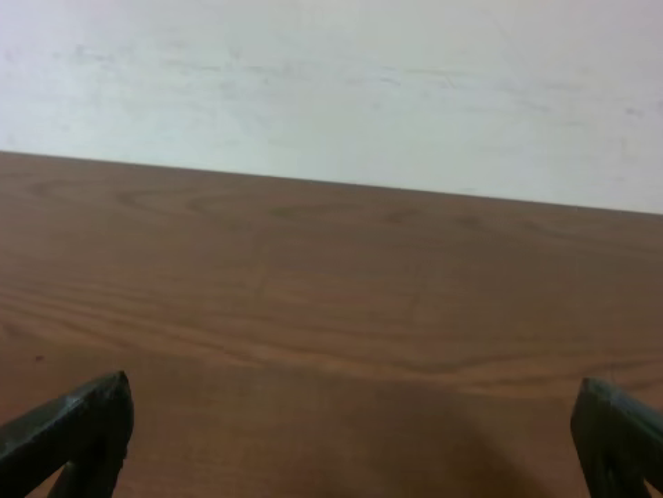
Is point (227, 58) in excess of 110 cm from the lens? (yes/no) No.
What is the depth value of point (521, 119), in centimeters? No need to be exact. 52 cm.
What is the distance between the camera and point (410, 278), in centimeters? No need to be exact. 43 cm.
